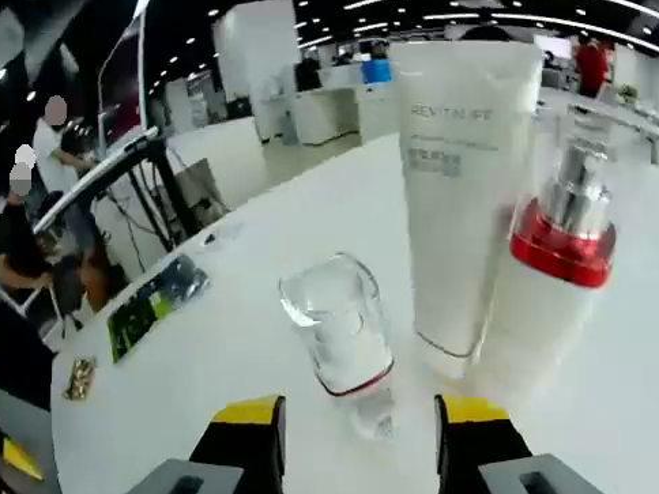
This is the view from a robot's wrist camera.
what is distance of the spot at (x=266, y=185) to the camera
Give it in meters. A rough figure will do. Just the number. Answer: 2.07
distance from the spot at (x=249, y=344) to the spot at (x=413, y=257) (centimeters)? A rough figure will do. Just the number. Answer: 16
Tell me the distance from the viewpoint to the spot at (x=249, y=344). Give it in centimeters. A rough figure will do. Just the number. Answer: 23
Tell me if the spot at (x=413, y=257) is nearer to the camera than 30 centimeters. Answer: Yes.
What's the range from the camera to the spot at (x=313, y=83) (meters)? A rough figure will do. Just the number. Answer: 3.14
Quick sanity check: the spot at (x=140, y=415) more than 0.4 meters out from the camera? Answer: No.
